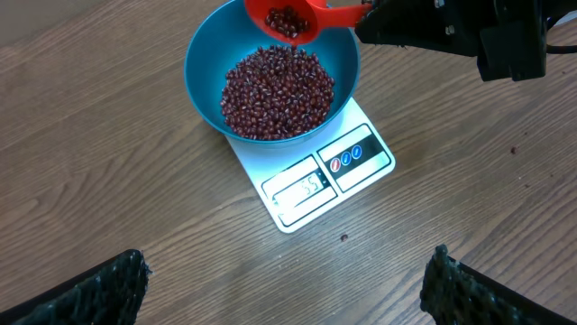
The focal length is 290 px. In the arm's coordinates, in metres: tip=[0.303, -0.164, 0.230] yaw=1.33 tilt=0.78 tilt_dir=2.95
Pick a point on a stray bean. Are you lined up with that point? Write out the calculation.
Stray bean: at (513, 150)
Spot straight below the gripper: (299, 262)
Error right in the picture ≈ 0.253 m
Error up in the picture ≈ 0.126 m
Picture right, in the arm's axes = (cos(yaw), sin(yaw)) = (cos(1.33), sin(1.33)) = (0.238, 0.971)
Picture up, in the arm's axes = (-sin(yaw), cos(yaw)) = (-0.971, 0.238)
Move = error right × picture right + error up × picture up = 0.253 × (0.238, 0.971) + 0.126 × (-0.971, 0.238) = (-0.062, 0.276) m
New position = tip + move = (0.303, -0.164) + (-0.062, 0.276) = (0.241, 0.112) m
Distance to move = √((-0.062)² + 0.276²) = 0.283 m
Lined up (within 0.02 m)? 0.283 ≥ 0.02, so no
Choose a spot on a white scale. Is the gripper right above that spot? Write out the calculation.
White scale: at (315, 185)
Spot straight below the gripper: (299, 262)
Error right in the picture ≈ 0.020 m
Error up in the picture ≈ 0.082 m
Picture right, in the arm's axes = (cos(yaw), sin(yaw)) = (cos(1.33), sin(1.33)) = (0.238, 0.971)
Picture up, in the arm's axes = (-sin(yaw), cos(yaw)) = (-0.971, 0.238)
Move = error right × picture right + error up × picture up = 0.020 × (0.238, 0.971) + 0.082 × (-0.971, 0.238) = (-0.075, 0.039) m
New position = tip + move = (0.303, -0.164) + (-0.075, 0.039) = (0.228, -0.125) m
Distance to move = √((-0.075)² + 0.039²) = 0.085 m
Lined up (within 0.02 m)? 0.085 ≥ 0.02, so no
